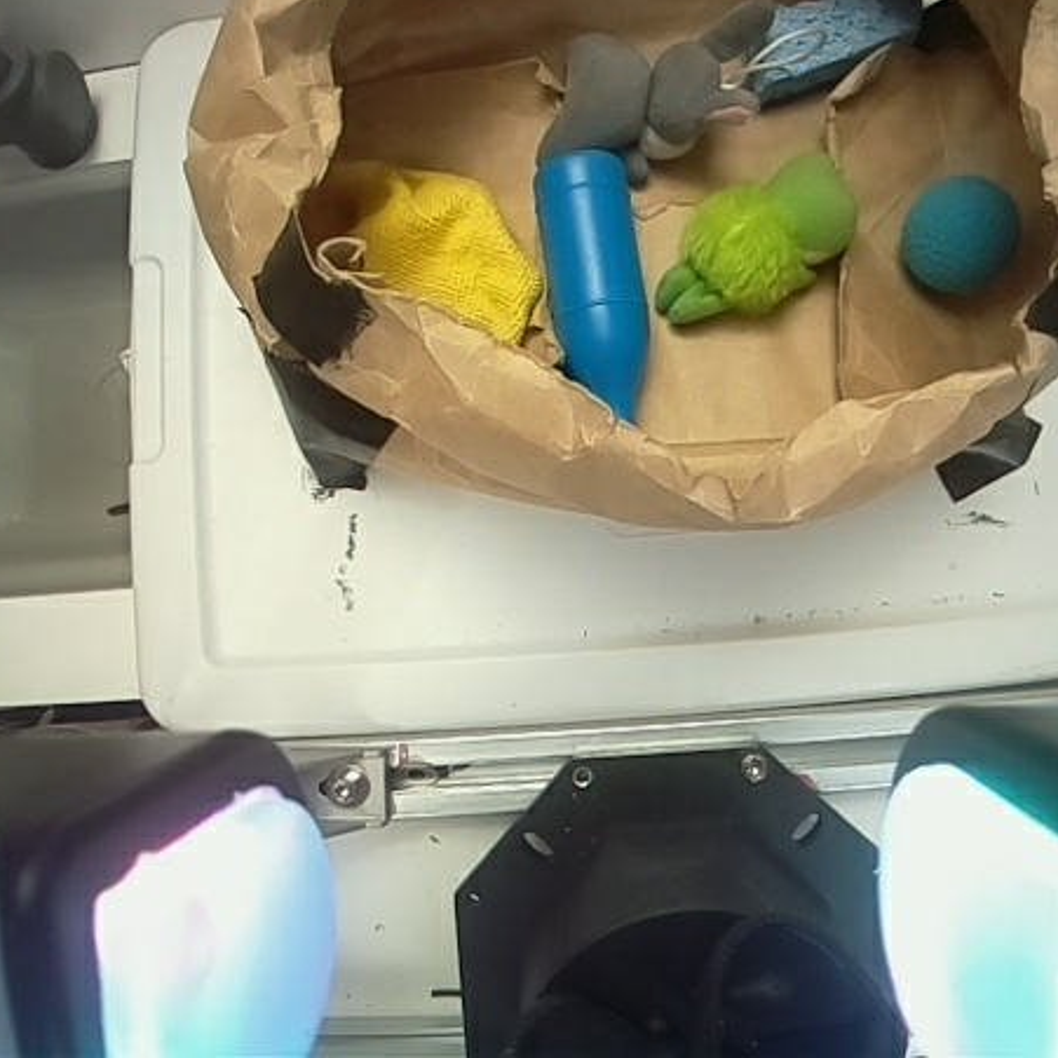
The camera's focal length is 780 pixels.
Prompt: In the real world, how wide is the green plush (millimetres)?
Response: Roughly 43 millimetres.

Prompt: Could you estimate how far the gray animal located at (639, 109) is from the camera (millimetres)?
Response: Depth: 268 millimetres.

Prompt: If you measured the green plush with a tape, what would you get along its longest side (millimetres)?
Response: It's about 74 millimetres long.

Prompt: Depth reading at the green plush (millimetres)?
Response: Its depth is about 258 millimetres.

